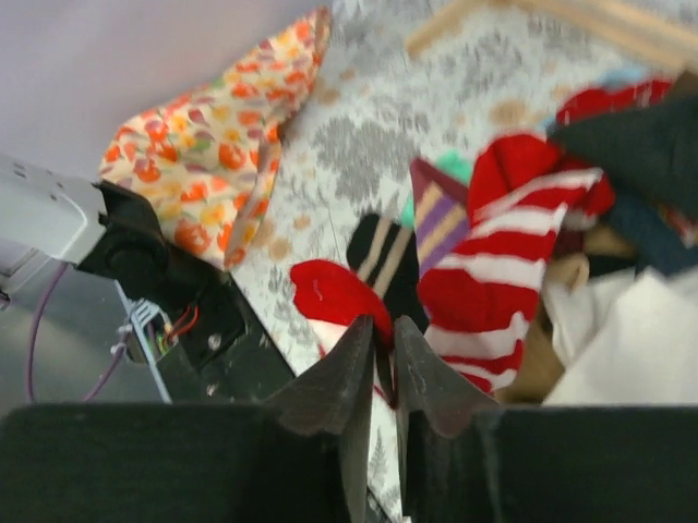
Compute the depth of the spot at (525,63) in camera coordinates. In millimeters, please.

I'd estimate 498 mm.

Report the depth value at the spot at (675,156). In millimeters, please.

Looks like 225 mm.

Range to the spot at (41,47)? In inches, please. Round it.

Close to 24 in.

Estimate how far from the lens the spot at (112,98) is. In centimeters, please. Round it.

Somewhere near 69 cm.

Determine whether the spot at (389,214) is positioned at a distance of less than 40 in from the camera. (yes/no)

Yes.

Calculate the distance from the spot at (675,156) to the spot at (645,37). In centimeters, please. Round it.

It's about 27 cm.

